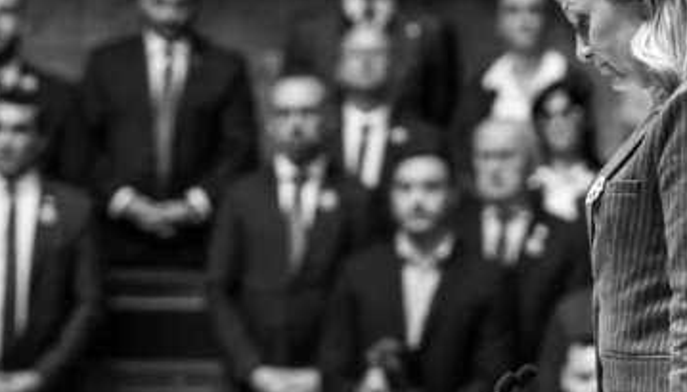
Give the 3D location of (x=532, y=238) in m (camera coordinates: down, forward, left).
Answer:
(0.14, 16.06, -0.62)

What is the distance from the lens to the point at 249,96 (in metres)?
17.8

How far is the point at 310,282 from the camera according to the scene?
640 inches

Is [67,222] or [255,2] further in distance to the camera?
[255,2]

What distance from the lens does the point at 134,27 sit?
20469 mm

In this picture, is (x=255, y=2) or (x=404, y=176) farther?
(x=255, y=2)

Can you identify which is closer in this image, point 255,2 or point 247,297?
point 247,297

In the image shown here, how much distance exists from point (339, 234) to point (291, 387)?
2.70 feet

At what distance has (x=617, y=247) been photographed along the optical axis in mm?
6639

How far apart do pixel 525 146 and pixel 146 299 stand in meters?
1.82

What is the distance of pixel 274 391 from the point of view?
15.7 metres

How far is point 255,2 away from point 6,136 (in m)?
4.34

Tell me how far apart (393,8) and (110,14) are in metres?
2.98

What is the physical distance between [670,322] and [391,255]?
9384 mm

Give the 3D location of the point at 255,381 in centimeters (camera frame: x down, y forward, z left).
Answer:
(60, 1578, 28)

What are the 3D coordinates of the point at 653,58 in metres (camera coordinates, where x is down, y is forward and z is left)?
(-0.18, 6.57, -0.42)

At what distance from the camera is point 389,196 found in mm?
16745

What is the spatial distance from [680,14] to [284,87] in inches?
392

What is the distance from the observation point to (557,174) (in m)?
16.5

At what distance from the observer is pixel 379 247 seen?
15.9 metres

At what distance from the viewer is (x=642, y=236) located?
661cm
